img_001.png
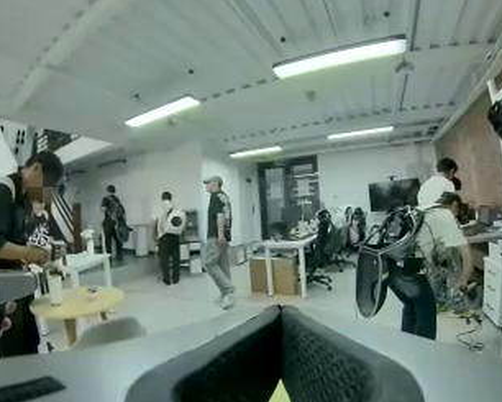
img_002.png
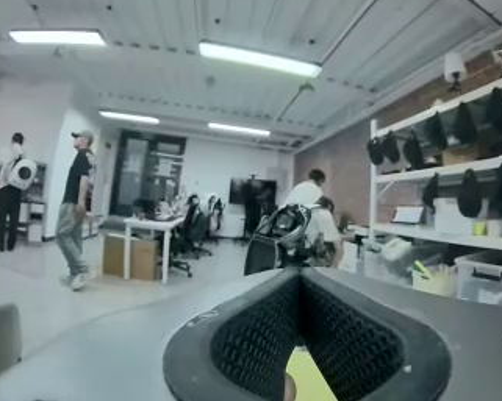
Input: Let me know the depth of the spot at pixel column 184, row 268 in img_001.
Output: roughly 15.9 ft
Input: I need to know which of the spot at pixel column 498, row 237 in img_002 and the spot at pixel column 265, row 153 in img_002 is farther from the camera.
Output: the spot at pixel column 265, row 153 in img_002
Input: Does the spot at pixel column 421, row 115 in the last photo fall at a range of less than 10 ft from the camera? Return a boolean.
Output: true
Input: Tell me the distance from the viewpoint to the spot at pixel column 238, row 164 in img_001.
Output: roughly 18.6 ft
